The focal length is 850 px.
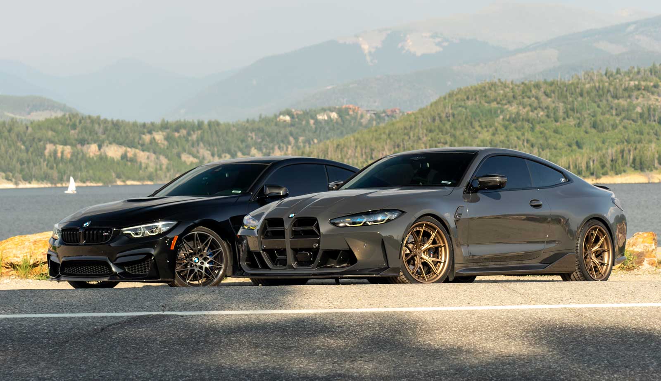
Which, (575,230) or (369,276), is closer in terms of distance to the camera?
(369,276)

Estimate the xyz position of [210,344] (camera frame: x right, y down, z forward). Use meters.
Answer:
(-0.80, 1.04, 5.68)

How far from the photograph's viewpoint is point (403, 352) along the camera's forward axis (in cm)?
539

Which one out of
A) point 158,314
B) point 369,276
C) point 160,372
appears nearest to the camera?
point 160,372

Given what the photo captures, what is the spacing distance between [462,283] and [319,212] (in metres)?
1.72

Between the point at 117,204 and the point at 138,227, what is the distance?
956 mm

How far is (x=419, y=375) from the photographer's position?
477cm

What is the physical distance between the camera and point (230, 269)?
388 inches

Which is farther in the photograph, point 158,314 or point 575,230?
point 575,230

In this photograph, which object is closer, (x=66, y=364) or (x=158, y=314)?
(x=66, y=364)

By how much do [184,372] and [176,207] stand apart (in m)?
5.00

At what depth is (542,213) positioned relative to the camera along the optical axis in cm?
954

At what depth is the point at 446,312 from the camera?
6.82 meters

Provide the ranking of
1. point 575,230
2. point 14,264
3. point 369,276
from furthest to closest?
point 14,264 → point 575,230 → point 369,276

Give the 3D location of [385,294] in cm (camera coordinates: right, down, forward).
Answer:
(50, 95, 774)

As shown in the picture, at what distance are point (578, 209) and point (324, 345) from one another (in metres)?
5.21

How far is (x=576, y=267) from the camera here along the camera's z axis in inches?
385

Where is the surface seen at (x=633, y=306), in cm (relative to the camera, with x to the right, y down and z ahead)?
(258, 99, 720)

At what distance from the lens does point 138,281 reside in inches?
372

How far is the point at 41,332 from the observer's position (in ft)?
20.4

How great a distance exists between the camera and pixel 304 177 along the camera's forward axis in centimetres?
1126

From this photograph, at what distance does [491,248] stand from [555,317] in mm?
2481

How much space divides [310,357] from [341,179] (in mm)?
6607
